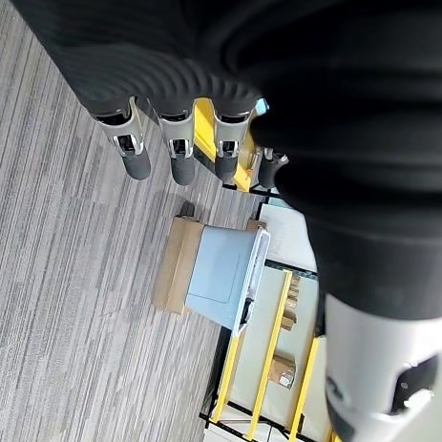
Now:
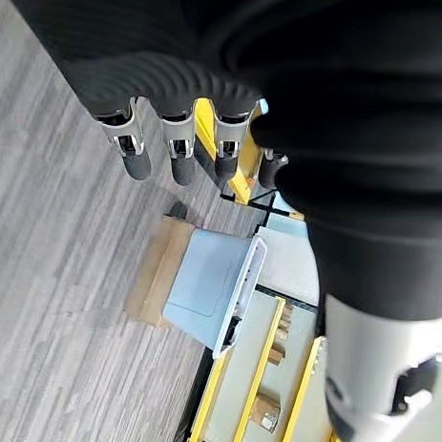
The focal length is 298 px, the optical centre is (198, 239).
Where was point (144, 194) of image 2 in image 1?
[157, 202]
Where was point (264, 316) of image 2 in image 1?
[274, 289]
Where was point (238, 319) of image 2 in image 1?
[250, 300]
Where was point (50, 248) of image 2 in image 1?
[90, 266]
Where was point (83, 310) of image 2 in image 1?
[120, 309]
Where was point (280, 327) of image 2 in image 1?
[289, 297]
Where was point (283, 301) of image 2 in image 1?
[290, 273]
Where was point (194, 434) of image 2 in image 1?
[220, 396]
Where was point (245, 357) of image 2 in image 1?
[259, 327]
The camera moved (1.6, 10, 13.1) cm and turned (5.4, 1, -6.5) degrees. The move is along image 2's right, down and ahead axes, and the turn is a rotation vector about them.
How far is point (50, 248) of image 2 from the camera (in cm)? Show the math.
Same point in image 1: (90, 266)
Lens distortion: small
With the camera's turn undone = (90, 266) rotated by (-5.4, -1, 6.5) degrees = (79, 282)
Shift in y = 282 - 248 = 34 px
Pixels from centre = 282 - 239 = 43 px
Depth = (focal length · move down - pixels from centre · move ahead) / shift = (298 · 10 - 43 · 13.1) / 34 = (2980 - 563.3) / 34 = 2416.7 / 34 = 71.1 cm
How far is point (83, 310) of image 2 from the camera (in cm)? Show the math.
Same point in image 1: (120, 309)
Lens distortion: small
With the camera's turn undone = (120, 309) rotated by (-5.4, -1, 6.5) degrees = (103, 330)
Shift in x = 103 - 83 = 20 px
Pixels from centre = 103 - 198 = -95 px
Depth = (focal length · move right - pixels from centre · move ahead) / shift = (298 · 1.6 - (-95) · 13.1) / 20 = (476.8 - (-1244.5)) / 20 = 1721.3 / 20 = 86.1 cm
